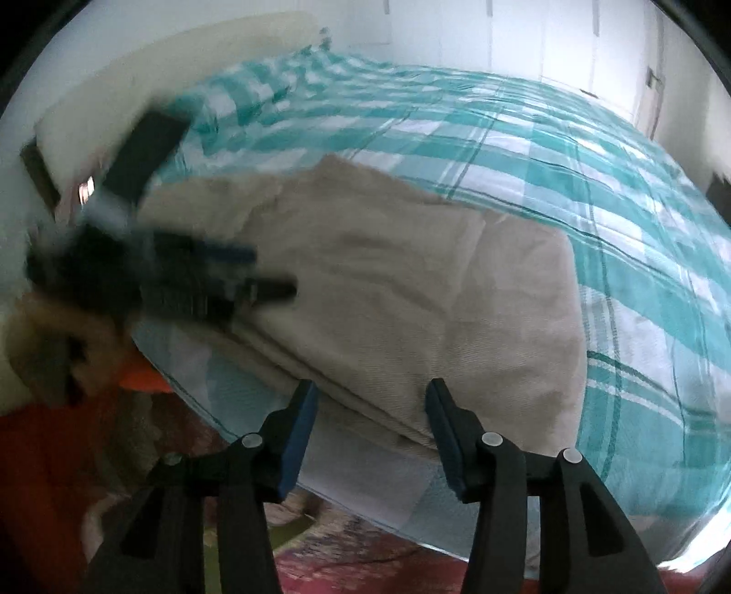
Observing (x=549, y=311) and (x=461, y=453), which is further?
(x=549, y=311)

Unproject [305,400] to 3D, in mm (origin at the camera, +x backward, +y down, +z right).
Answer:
(-105, 34, -26)

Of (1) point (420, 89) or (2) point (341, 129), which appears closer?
(2) point (341, 129)

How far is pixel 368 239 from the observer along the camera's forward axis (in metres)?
0.206

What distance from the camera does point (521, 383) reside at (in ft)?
0.435

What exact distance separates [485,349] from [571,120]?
83.2 cm

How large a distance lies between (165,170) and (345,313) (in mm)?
536

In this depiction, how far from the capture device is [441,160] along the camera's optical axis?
344mm

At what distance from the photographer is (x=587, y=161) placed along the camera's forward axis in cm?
34.5

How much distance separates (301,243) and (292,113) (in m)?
0.643

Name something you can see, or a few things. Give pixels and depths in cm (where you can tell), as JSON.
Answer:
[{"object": "red patterned rug", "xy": [366, 567]}, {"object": "pants", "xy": [389, 293], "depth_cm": 17.6}, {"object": "bed", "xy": [594, 192], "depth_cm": 28.9}]

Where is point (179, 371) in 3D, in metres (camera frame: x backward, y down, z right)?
(-0.178, 0.045, -0.148)

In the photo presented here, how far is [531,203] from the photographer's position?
27.7 centimetres

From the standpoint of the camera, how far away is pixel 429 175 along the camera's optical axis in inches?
12.71

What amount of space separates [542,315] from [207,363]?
0.233 metres

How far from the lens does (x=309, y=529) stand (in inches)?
18.10

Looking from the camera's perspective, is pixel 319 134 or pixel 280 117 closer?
pixel 319 134

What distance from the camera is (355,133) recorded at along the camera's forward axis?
0.438 metres
